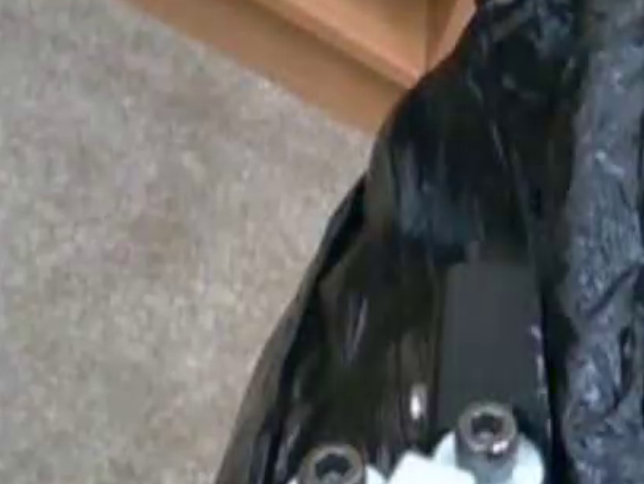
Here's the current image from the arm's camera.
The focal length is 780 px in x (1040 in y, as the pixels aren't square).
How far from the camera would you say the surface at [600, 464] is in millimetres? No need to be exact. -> 79
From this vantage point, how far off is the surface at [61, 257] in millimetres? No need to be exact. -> 513
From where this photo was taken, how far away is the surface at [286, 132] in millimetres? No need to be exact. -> 667
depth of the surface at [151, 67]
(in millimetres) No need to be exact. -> 649
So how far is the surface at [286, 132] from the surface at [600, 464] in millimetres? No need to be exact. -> 597
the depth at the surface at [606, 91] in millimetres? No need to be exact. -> 106
